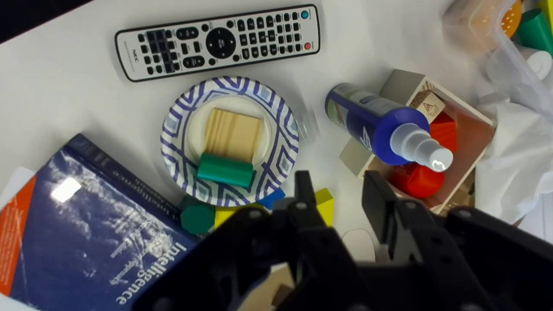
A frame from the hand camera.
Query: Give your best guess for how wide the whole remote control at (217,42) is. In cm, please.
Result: 4.8 centimeters.
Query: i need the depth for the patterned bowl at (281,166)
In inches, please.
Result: 14.8 inches.
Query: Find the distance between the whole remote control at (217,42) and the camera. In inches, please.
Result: 12.7 inches.
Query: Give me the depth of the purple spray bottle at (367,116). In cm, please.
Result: 28.1 centimeters.
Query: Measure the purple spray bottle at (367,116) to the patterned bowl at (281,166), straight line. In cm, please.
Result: 12.9 centimeters.
